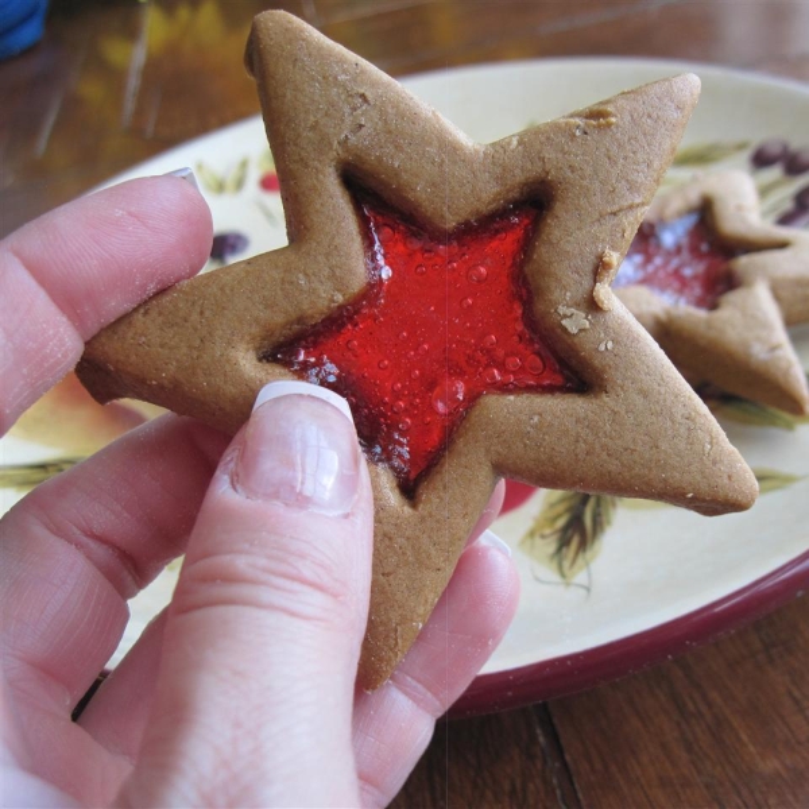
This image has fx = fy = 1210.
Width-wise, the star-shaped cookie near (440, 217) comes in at 9 cm.
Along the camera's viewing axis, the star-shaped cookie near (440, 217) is 16 cm out.
